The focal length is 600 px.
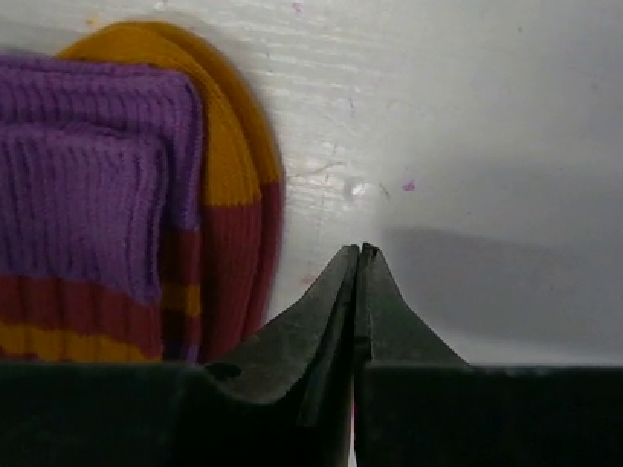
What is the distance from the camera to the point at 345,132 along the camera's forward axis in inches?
6.25

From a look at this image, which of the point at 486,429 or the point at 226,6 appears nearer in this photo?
the point at 486,429

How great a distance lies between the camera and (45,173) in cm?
15.5

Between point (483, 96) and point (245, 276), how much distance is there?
80mm

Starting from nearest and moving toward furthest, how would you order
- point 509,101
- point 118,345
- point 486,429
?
point 486,429 → point 509,101 → point 118,345

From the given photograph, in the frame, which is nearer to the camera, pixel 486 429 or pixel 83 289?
pixel 486 429

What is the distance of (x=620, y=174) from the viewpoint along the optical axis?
144 mm

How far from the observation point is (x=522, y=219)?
15.5cm

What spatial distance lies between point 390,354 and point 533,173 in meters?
0.088

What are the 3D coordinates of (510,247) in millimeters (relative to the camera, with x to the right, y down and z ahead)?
(54, 4, 159)

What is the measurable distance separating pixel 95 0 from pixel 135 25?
0.051 ft

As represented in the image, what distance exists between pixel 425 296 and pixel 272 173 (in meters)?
0.055

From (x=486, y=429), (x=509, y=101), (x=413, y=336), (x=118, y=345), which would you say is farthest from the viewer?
(x=118, y=345)

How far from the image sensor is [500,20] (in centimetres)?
13.9

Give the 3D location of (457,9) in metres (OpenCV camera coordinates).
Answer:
(0.036, -0.055, 0.141)

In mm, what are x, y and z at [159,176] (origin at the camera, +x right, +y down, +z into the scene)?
(-36, -14, 148)

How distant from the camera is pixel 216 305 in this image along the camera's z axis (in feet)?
0.567

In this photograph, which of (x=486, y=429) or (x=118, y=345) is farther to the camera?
(x=118, y=345)

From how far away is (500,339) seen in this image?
0.169 m

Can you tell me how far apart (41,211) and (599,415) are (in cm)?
15.2

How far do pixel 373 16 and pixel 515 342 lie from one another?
3.87 inches

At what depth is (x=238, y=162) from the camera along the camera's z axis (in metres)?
0.154

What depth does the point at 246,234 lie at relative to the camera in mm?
163
